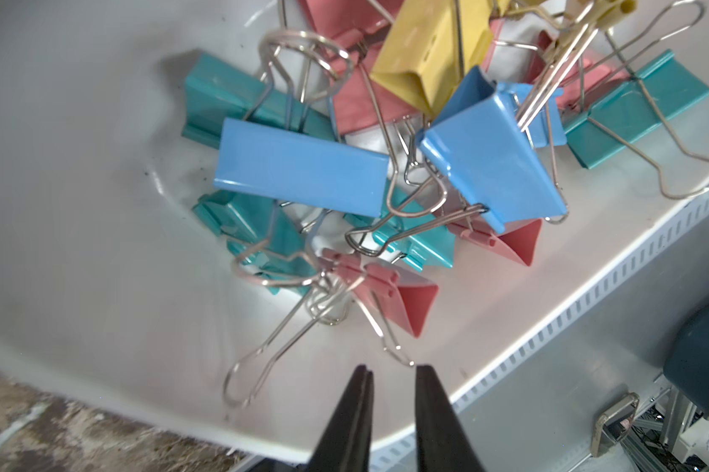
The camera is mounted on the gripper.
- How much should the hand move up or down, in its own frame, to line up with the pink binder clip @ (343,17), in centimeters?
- up by 10.1 centimeters
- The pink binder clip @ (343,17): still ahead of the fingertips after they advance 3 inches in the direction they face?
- no
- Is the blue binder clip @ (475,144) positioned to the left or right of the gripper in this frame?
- right
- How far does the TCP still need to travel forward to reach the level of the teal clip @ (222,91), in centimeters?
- 2.9 centimeters
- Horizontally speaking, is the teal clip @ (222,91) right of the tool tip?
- no
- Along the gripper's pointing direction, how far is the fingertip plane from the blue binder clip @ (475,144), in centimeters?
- 1.5 centimeters
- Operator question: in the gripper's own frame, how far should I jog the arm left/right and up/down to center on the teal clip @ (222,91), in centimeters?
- left by 5.1 centimeters, up by 8.2 centimeters
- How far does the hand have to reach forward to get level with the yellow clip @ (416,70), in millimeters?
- 18 millimeters
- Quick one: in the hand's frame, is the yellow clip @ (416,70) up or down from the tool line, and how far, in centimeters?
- up by 8.7 centimeters
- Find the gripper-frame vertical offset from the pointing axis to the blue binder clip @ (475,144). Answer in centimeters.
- up by 7.1 centimeters
